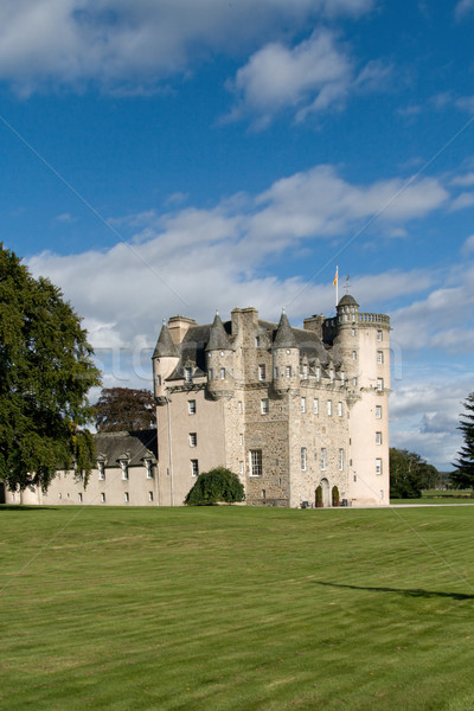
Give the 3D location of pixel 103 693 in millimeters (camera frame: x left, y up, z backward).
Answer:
(1710, -4339, -9914)

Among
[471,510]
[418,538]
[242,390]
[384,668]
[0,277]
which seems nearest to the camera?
[384,668]

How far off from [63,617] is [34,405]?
28102 millimetres

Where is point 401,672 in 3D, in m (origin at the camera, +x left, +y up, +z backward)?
(-2.32, -4.48, -10.91)

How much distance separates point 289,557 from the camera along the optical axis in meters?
25.7

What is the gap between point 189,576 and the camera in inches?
831

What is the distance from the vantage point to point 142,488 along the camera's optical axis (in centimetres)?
6381

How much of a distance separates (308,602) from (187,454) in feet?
146

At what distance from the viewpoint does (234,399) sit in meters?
59.8

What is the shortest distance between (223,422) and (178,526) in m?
23.4

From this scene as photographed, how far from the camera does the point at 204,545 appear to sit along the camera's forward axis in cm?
2945

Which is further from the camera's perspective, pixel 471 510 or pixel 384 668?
pixel 471 510

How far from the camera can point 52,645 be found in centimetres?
1257

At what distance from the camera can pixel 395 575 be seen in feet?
68.5

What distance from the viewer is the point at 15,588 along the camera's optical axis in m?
18.8

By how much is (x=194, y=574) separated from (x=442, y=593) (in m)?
7.15

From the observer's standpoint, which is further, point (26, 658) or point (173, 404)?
point (173, 404)

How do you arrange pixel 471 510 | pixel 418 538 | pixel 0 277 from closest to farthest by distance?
pixel 418 538 < pixel 0 277 < pixel 471 510

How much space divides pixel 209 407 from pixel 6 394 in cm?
2192

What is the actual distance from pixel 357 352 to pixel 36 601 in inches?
2104

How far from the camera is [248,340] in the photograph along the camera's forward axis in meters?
61.7

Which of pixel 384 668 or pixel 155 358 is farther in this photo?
pixel 155 358

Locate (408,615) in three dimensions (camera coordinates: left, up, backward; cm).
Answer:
(-333, -505, -1502)
